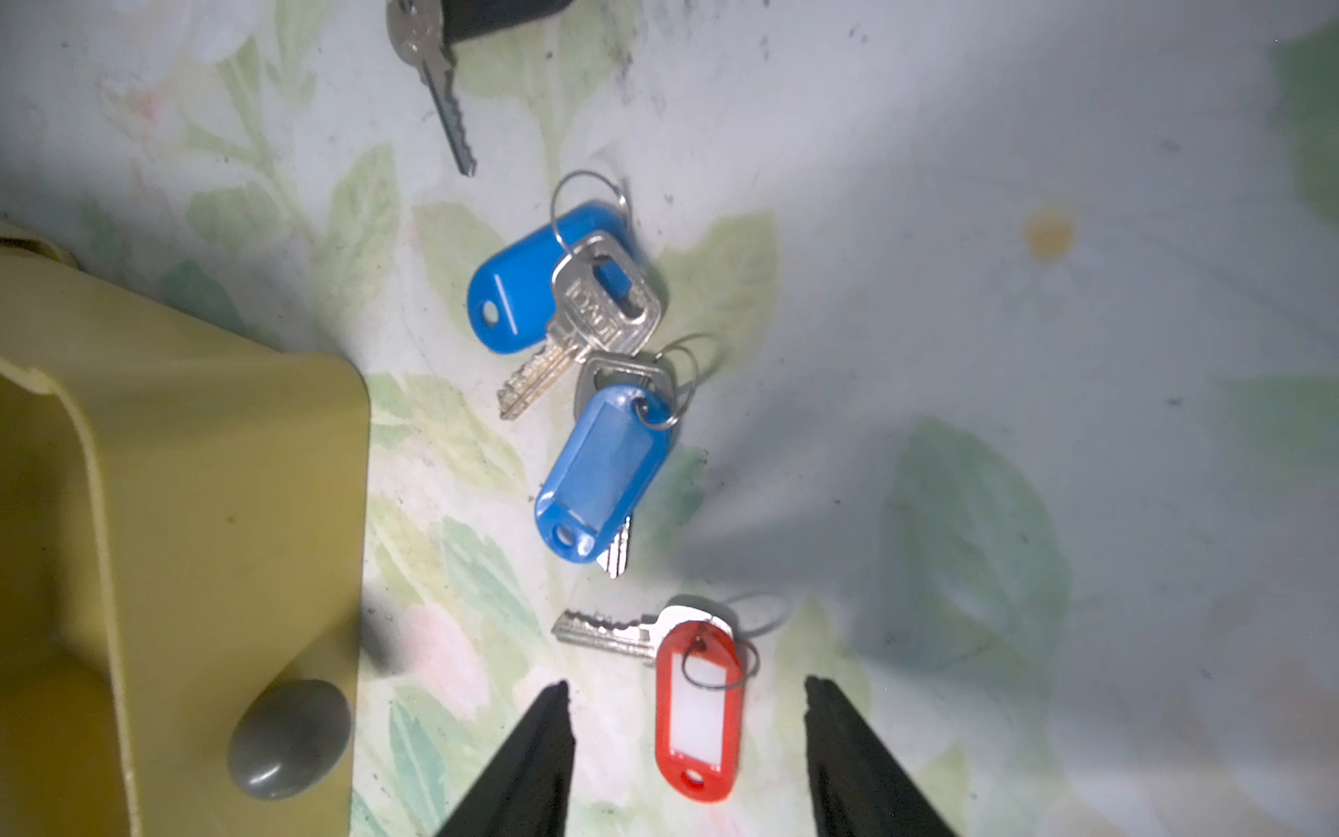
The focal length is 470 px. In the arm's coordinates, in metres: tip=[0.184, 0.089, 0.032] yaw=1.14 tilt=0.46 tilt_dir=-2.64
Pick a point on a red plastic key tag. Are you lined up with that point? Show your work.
Red plastic key tag: pixel (699, 713)
Spot straight below the gripper: (709, 642)
Gap right in the picture ≈ -0.002 m
Gap up in the picture ≈ -0.019 m
Picture right, in the arm's axes = (cos(yaw), sin(yaw)) = (cos(1.14), sin(1.14)) = (0.418, 0.909)
Picture up, in the arm's axes = (-sin(yaw), cos(yaw)) = (-0.909, 0.418)
Move = gap right × picture right + gap up × picture up = -0.002 × (0.418, 0.909) + (-0.019) × (-0.909, 0.418) = (0.016, -0.010) m
Target = tip + move = (0.184, 0.089) + (0.016, -0.010) = (0.200, 0.079) m
Distance to move = √(0.016² + (-0.010)²) = 0.019 m
Lined up (within 0.02 m)? 0.019 < 0.02, so yes
